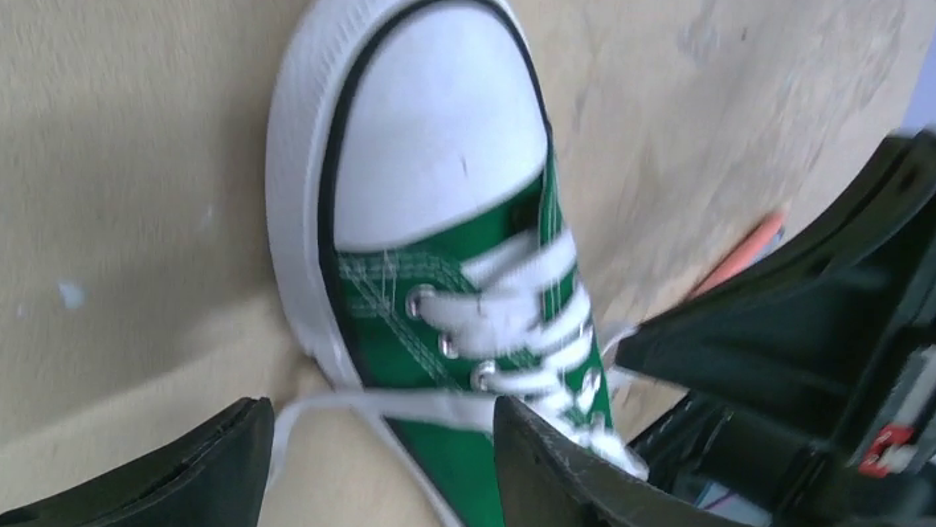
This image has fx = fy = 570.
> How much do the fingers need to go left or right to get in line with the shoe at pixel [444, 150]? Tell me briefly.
1.6 cm to the right.
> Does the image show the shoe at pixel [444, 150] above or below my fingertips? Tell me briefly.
The shoe at pixel [444, 150] appears above the fingertips in the image.
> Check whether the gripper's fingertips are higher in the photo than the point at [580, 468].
Yes.
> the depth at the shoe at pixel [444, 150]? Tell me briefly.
The depth is 13.8 cm.
